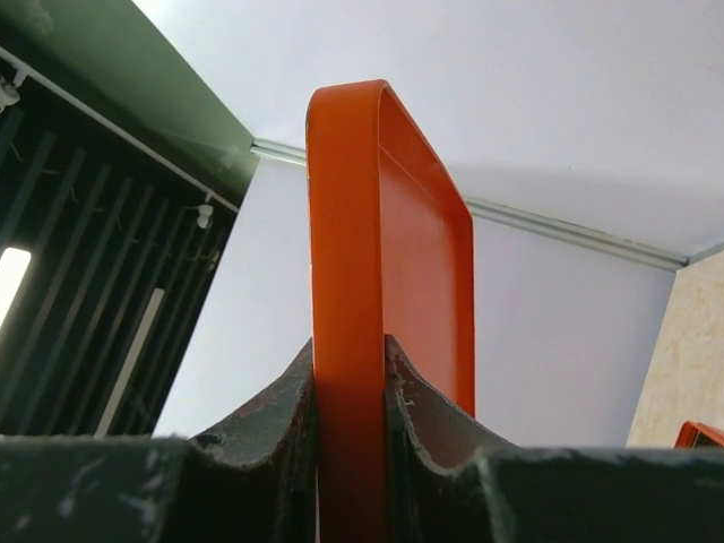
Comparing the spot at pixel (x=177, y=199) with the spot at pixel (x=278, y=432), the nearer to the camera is the spot at pixel (x=278, y=432).
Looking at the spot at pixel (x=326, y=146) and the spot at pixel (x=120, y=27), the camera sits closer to the spot at pixel (x=326, y=146).
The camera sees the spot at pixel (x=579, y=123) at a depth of 60 centimeters.
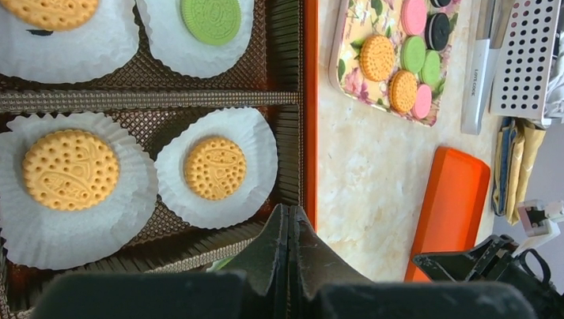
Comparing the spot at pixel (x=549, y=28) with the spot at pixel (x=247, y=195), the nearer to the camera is the spot at pixel (x=247, y=195).
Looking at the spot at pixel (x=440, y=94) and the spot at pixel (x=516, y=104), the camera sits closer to the spot at pixel (x=440, y=94).
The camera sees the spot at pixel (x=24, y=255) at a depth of 19 centimeters.
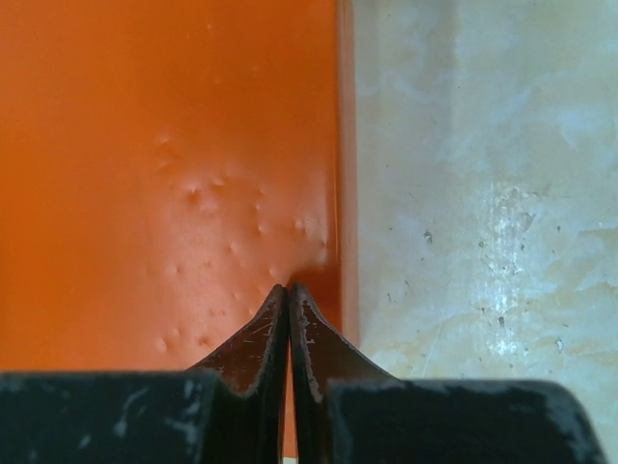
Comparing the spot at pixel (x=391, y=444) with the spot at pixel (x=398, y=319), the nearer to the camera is the spot at pixel (x=391, y=444).
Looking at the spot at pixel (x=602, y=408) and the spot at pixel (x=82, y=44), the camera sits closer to the spot at pixel (x=82, y=44).
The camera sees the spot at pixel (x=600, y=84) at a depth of 19 centimeters.
